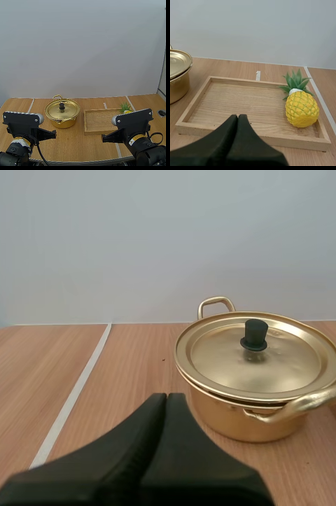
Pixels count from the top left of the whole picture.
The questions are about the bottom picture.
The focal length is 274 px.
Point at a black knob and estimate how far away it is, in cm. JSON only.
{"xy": [252, 333], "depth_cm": 26.8}
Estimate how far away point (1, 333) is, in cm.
46.6
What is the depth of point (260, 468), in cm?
24.6
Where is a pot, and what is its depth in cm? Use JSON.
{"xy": [248, 416], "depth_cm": 23.0}
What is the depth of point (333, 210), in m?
0.40
